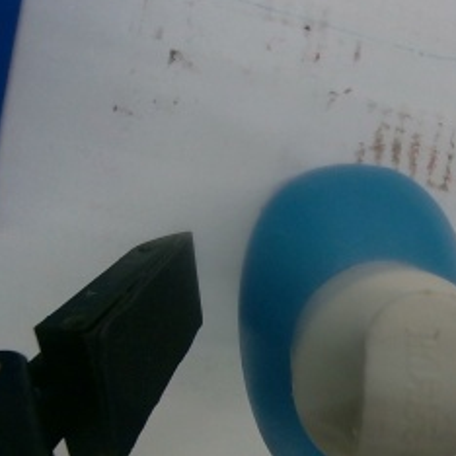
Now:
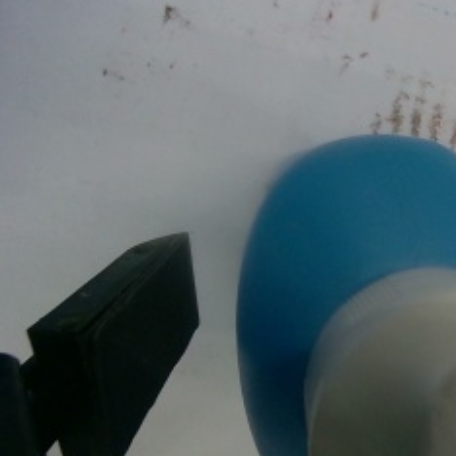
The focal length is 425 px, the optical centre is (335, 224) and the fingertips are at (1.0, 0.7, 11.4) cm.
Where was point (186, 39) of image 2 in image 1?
[188, 79]
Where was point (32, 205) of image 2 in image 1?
[46, 228]
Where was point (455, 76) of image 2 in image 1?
[430, 109]
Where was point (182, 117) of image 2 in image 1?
[184, 147]
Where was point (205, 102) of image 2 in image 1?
[206, 133]
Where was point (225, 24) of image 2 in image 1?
[223, 65]
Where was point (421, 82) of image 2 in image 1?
[401, 115]
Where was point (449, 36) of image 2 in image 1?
[424, 73]
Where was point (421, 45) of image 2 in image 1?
[400, 82]
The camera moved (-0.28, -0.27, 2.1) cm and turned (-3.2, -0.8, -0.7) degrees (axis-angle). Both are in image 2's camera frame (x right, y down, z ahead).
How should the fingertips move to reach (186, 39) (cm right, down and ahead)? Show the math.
Same point in image 1: (188, 79)
Lens distortion: small
Corrected for the turn = (188, 79) rotated by (3.2, 0.8, 0.7) degrees = (194, 51)
Shift in y = 51 − 39 = 12 px
Pixels from centre = 51 − 224 = -173 px
Depth = (focal length × move down − pixels from centre × move ahead) ÷ shift = (425 × (-0.27) − (-173) × 2.1) ÷ 12 = (-114.75 − (-363.3)) ÷ 12 = 248.55 ÷ 12 = 20.7 cm
Right of the camera ≈ -7.4 cm
Down from the camera ≈ -9.1 cm
Offset = (right, down, depth) − fingertips = (-7.4, -9.1, 20.7) − (1.0, 0.7, 11.4) = (-8.4, -9.8, 9.3) cm
Would the fingertips close on that exact spot? no
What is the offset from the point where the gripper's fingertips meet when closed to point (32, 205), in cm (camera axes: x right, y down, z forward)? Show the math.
Same point in image 1: (46, 228)
Lens distortion: small, but the parallax is too slight for a reliable depth
Depth ≈ 20.8 cm
Right of the camera ≈ -15.0 cm
Down from the camera ≈ -1.0 cm
Offset = (right, down, depth) − fingertips = (-15.0, -1.0, 20.8) − (1.0, 0.7, 11.4) = (-16.0, -1.7, 9.4) cm
Would the fingertips close on that exact spot? no
